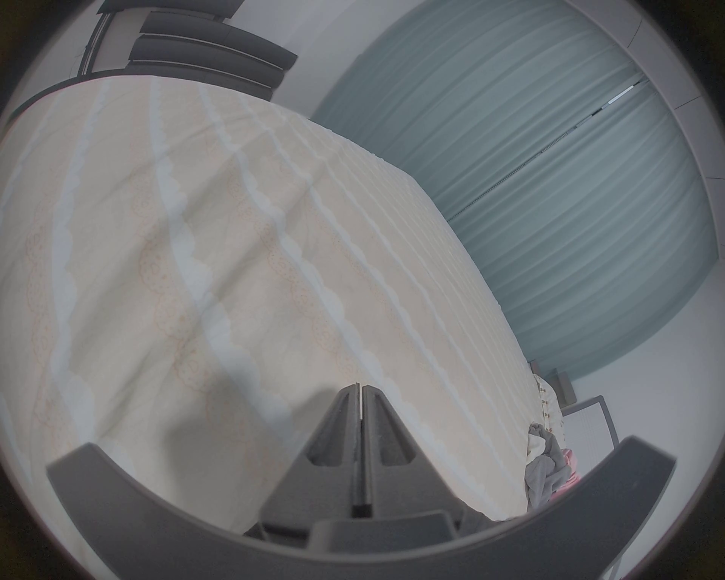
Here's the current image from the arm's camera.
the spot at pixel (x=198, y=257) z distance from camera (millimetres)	92
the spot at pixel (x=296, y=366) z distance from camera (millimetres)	108
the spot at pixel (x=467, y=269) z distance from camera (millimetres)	670
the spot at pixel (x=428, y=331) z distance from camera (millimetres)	235
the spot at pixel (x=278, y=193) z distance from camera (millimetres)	170
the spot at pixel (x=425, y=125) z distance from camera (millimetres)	1134
